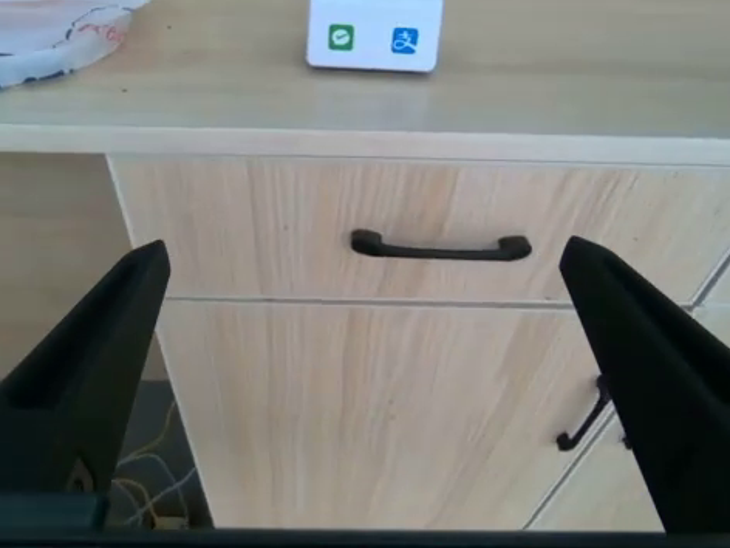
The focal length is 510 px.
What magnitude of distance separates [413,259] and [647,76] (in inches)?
9.46

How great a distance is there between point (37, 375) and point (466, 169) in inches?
11.95

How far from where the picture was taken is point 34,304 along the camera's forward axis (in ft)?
3.458

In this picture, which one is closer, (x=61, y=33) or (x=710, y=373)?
(x=710, y=373)

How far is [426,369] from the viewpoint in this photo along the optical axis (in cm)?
50.1

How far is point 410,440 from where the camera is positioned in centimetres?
58.7

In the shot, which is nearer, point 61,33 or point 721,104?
point 61,33

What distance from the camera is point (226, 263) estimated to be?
381 millimetres

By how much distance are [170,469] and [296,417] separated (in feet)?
2.227

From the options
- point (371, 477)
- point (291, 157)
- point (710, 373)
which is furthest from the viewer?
point (371, 477)

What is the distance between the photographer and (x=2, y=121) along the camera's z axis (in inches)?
11.30

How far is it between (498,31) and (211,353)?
394mm

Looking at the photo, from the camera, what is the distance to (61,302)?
3.445 feet

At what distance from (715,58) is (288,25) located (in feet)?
1.244

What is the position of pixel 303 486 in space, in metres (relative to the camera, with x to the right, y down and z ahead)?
(-0.080, 0.274, 0.645)

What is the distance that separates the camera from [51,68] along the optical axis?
0.327 meters

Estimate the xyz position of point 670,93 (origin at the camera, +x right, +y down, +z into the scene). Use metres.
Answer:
(0.231, -0.137, 0.398)

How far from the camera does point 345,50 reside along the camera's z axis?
36.5 cm

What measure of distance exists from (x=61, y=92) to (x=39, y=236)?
0.726m

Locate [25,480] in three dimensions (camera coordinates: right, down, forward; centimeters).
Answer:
(-4.2, 2.6, 5.9)

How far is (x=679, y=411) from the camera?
0.277ft

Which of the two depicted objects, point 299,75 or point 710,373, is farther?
point 299,75

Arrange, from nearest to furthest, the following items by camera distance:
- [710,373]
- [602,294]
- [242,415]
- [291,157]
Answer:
[710,373]
[602,294]
[291,157]
[242,415]
